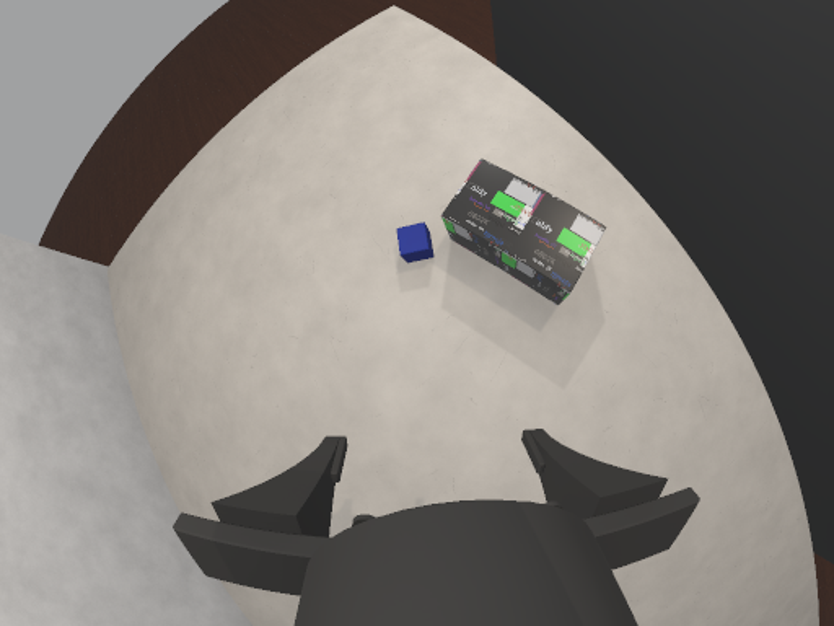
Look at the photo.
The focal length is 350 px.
Question: Identify the one nearer the gripper fingertips: the cube located at column 414, row 242 or the box located at column 522, row 230. Reply in plain English.
Answer: My pick is the box.

Question: Based on the hand-eye camera, up or down to aim at the spot at column 362, row 147? Reply in plain English.
Answer: Head up to aim at the spot at column 362, row 147.

Question: Find how much the spot at column 460, row 476 is above or below the end effector axis, per the wrist camera. (in inches) No need to be exact. Reply in plain English.
Answer: 8 inches down relative to the gripper axis.

Question: How far is it, along the gripper's heading, from the fingertips to the spot at column 362, row 147? (in inches) No need to be exact. Reply in plain English.
Answer: Approx. 16 inches.

Question: How far must you still advance to be level with the spot at column 272, row 217? (in inches) No need to be exact. Reply in plain English.
Answer: Approximately 15 inches.

Question: How far ahead of the fingertips, along the approach axis, is the spot at column 460, row 476? (in inches) No need to be exact. Reply in plain English.
Answer: 7 inches.

Question: How far left or right should I steer the arm to line up with the spot at column 272, row 217? (in inches) No need to be exact. Reply in plain English.
Answer: Around 8 inches to the left.

Question: If the gripper were to line up with the spot at column 362, row 147, would it shift left or right? Reply in plain English.
Answer: Going by the photo, left.

